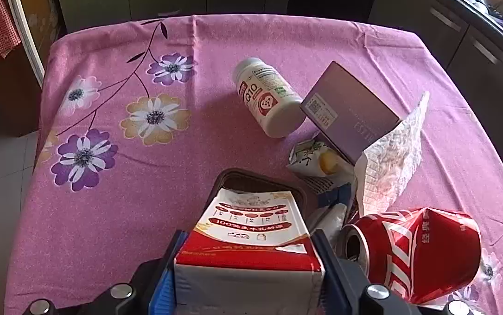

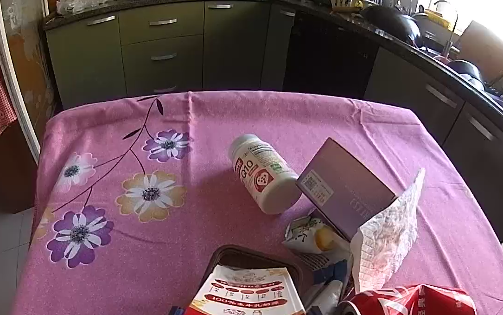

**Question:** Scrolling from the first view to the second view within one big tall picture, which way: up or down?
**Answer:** up

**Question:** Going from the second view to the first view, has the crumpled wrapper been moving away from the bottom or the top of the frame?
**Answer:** the bottom

